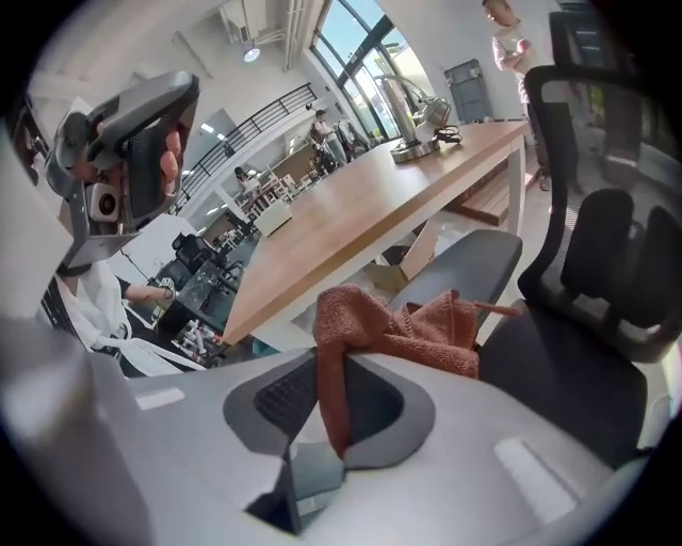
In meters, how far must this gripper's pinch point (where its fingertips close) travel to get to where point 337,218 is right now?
0.337

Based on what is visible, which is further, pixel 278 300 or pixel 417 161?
pixel 417 161

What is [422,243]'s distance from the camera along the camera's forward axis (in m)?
0.916

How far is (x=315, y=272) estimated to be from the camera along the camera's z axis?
0.936ft

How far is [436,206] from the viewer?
0.279 meters

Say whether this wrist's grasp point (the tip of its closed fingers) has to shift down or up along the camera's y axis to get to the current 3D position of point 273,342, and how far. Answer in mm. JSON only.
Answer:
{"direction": "down", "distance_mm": 126}

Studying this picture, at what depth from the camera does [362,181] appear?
49.9cm

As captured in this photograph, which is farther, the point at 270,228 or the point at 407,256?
the point at 407,256

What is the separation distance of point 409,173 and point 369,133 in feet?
21.037

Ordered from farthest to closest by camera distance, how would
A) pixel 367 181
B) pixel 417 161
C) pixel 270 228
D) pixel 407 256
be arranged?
pixel 407 256, pixel 270 228, pixel 367 181, pixel 417 161

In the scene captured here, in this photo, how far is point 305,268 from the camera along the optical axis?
1.004 feet

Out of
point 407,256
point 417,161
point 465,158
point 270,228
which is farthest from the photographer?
point 407,256

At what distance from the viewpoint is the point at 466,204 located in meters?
1.093

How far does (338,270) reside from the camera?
287 mm

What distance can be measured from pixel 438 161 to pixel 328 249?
0.350m

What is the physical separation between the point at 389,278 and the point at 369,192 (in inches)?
26.44

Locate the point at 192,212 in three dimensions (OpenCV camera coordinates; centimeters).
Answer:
(-585.8, -225.1, 501.0)

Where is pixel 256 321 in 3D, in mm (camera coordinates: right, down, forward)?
(-165, 109, 300)

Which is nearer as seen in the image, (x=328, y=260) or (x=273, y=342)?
(x=328, y=260)

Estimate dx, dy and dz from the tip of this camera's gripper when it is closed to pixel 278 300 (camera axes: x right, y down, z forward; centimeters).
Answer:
(-10.4, 0.7, 18.5)

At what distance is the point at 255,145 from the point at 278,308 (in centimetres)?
740.7

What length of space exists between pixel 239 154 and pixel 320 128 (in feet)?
12.634

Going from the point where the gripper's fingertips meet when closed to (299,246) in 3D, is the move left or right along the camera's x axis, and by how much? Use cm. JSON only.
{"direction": "left", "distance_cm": 8.7}

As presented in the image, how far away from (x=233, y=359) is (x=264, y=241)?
6.062 feet

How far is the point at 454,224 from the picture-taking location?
1.154 metres

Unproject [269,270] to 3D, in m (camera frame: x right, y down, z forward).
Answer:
(-0.180, 0.005, 0.407)

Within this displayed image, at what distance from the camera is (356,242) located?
27.9 cm
